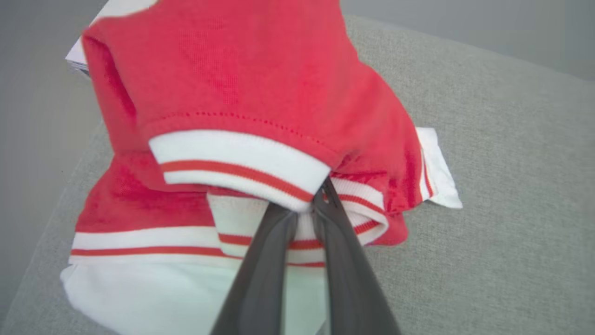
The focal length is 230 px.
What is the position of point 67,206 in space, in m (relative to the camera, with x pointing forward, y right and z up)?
(0.163, -0.172, -0.035)

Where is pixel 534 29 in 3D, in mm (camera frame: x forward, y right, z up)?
(342, 388, 212)

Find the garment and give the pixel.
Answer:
(260, 83)

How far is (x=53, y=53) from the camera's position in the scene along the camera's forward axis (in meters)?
0.649

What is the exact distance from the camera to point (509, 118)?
17.9cm

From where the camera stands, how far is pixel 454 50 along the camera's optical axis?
0.694ft

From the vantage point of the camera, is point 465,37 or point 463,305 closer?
point 463,305

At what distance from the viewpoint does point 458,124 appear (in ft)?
0.573

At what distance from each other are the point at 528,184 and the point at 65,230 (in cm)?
34.0

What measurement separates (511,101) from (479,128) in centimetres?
4.9

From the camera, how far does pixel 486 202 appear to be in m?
0.154

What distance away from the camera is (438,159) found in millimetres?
163

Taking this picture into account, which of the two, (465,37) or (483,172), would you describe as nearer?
(483,172)

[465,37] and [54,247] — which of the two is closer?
[54,247]

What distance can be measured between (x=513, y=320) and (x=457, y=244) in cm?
5.6

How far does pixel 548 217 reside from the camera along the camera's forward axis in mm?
152

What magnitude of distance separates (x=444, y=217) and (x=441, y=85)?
0.366ft

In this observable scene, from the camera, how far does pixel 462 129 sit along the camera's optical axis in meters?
0.173
